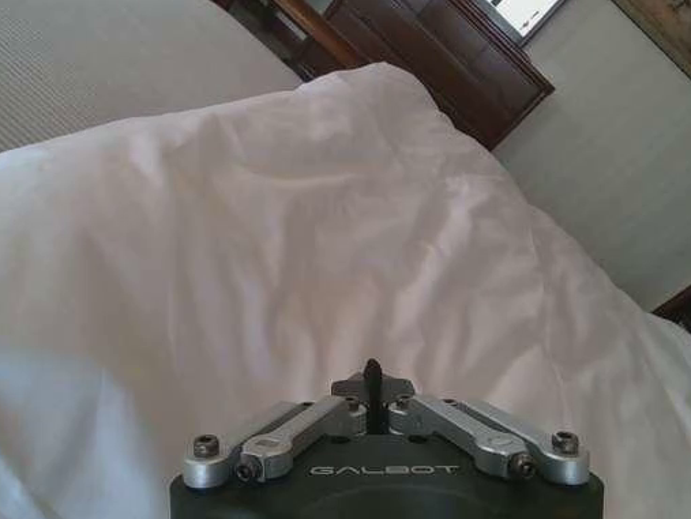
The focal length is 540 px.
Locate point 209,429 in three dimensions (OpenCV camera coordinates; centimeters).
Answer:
(-6.7, 8.4, 26.2)

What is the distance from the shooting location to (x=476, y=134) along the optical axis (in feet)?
9.37

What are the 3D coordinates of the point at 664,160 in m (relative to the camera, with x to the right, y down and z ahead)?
(1.859, -0.580, 3.139)

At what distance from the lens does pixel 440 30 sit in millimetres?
2707

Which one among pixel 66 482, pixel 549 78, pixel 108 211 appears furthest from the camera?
pixel 549 78

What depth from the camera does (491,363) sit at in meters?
0.54

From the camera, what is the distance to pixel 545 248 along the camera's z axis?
111.0 cm

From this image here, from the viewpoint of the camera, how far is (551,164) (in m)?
3.29

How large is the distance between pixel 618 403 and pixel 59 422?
727 millimetres

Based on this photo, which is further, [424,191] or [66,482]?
[424,191]

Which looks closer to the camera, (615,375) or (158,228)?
(158,228)

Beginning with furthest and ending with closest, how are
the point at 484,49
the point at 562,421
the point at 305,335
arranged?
the point at 484,49, the point at 562,421, the point at 305,335

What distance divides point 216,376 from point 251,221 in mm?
140

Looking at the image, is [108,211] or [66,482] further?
[108,211]

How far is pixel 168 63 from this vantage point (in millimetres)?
945

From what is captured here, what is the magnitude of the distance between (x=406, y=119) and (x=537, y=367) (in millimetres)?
654

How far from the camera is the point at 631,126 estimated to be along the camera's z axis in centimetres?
310.9

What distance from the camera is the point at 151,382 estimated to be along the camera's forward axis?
0.783 ft

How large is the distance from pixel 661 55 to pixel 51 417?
3508 mm

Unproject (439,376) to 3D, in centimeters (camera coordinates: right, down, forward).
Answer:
(8.1, 10.1, 46.0)

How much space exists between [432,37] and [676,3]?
1319 millimetres

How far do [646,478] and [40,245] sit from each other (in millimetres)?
657

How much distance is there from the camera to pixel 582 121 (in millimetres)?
3159
